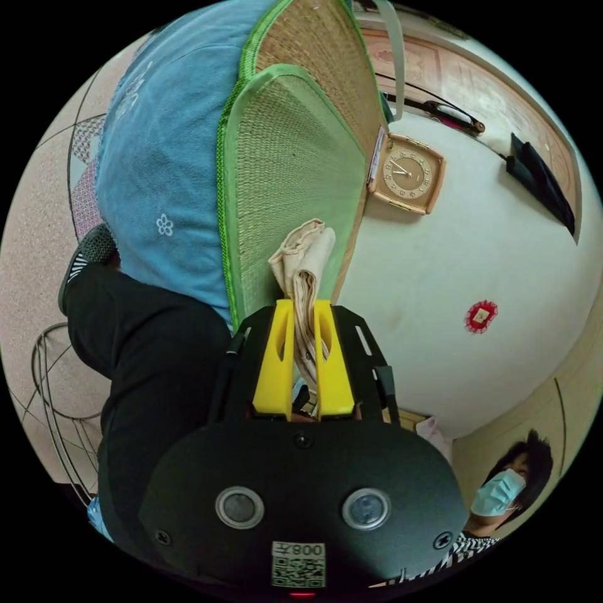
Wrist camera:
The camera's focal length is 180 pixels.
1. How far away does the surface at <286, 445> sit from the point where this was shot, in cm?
That's 4.6 cm.
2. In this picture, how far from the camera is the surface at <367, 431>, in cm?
It's 4.9 cm away.
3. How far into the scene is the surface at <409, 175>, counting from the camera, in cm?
That's 80.3 cm.
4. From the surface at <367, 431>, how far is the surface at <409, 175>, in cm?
Best guess: 131.8 cm.
